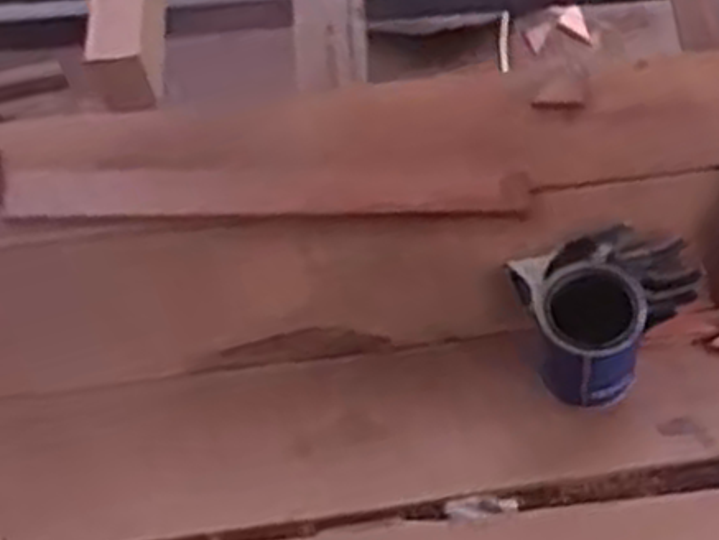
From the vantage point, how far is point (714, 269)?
1.36m

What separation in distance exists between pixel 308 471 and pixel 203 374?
0.544 ft

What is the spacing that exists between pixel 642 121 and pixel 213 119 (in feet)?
1.72

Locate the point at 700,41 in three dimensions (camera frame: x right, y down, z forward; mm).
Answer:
(478, -323, 1679)

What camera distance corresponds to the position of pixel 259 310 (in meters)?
1.41

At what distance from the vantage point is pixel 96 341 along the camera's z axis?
140.3 centimetres

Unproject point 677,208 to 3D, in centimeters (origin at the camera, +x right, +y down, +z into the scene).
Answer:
(37.8, -7.5, 142.4)

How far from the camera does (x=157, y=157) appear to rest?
1.53 meters

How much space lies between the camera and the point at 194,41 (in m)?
1.76

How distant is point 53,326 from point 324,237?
12.09 inches

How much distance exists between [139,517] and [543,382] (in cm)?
43.3

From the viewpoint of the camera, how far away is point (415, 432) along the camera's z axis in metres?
1.31

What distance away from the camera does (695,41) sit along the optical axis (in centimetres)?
167.9

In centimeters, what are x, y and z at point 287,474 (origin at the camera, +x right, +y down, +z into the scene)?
(-7.1, 21.4, 130.1)

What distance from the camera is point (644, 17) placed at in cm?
259.7

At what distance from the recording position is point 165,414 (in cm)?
134.8

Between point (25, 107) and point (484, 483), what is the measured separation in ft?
2.40
